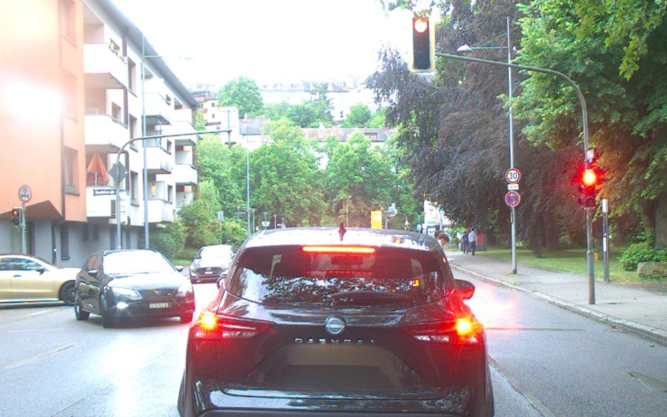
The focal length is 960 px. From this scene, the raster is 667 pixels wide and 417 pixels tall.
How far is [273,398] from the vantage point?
16.6 feet

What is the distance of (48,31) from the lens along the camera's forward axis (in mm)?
34251

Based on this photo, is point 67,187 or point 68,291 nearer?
point 68,291

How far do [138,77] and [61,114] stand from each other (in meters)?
17.0

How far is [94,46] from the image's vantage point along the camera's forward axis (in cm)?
3979

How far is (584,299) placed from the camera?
80.7ft

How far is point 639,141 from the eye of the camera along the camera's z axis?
1373 inches

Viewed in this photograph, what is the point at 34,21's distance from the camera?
34.1 metres

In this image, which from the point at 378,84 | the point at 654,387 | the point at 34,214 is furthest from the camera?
the point at 378,84

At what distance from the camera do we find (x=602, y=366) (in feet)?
39.9

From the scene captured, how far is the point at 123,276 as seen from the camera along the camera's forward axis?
18752 millimetres

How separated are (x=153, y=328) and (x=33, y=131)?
17.5 m

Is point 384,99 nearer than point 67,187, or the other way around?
point 67,187

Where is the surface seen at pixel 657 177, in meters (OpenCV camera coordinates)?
(11.19, -1.03, 32.82)

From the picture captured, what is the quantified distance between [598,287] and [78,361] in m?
18.8

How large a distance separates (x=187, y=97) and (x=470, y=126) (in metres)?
29.5

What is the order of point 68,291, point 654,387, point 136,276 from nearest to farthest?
1. point 654,387
2. point 136,276
3. point 68,291

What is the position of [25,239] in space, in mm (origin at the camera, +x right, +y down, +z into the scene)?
(-11101, 1069, 35446)

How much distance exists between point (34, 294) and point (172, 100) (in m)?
39.5

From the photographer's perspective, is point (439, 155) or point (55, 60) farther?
point (439, 155)

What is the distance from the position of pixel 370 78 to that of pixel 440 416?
60306mm

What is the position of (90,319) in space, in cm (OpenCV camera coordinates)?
(-529, 232, 2125)

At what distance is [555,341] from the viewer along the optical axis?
50.5 ft
